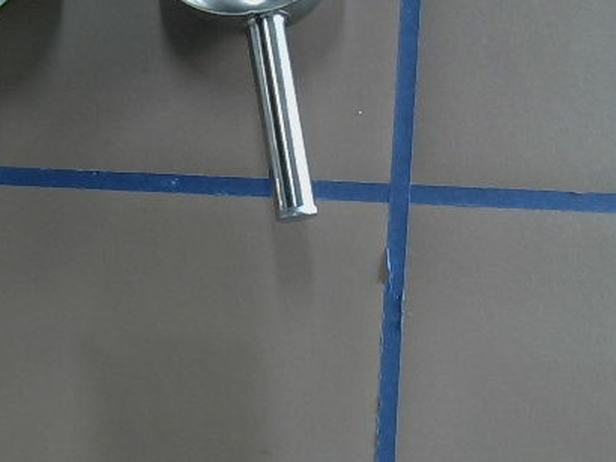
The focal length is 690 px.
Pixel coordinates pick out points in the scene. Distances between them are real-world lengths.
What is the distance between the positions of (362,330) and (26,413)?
0.606 ft

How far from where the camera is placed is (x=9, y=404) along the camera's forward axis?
364mm

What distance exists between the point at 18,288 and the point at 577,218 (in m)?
0.294

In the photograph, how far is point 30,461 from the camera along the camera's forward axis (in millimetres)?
363

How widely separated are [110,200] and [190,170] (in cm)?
4.6

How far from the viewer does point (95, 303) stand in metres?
0.364

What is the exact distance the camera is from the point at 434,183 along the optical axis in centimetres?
36.2

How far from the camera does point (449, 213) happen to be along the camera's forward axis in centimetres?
36.2

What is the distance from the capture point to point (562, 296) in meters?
0.360

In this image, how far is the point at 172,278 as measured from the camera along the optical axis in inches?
14.31

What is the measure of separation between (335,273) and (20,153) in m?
0.180

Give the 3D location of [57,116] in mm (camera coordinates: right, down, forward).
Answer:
(-134, -62, 365)

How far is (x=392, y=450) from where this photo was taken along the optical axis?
360mm

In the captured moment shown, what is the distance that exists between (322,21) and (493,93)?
0.314 feet

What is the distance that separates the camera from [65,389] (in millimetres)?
363

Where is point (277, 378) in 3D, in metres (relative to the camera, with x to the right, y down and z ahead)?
(-0.016, 0.077, 0.362)

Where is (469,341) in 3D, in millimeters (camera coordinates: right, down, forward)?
(83, 57, 361)

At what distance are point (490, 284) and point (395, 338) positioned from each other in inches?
2.19
